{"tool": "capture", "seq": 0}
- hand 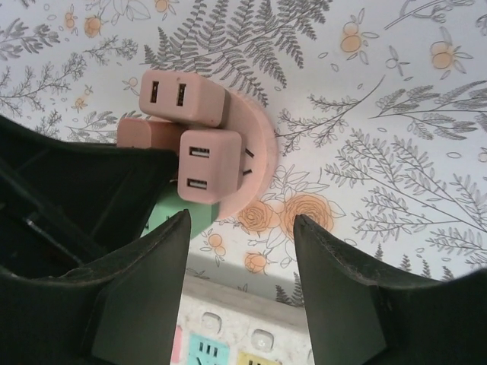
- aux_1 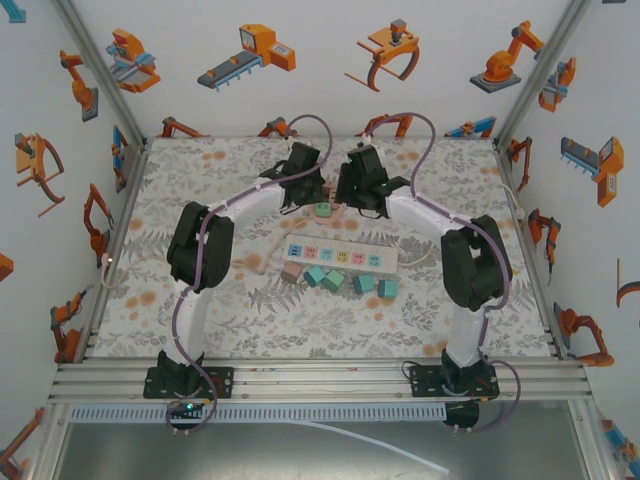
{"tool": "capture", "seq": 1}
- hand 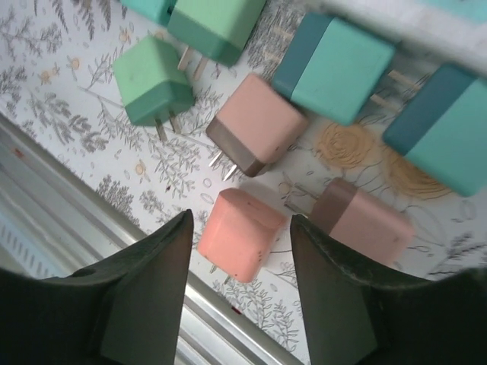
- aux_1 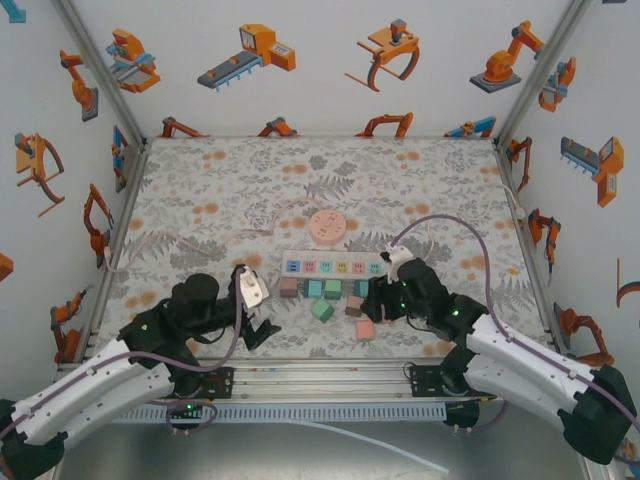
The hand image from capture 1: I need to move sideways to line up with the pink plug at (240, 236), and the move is 0.1 cm to the left.
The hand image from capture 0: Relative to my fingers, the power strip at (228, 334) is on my left.
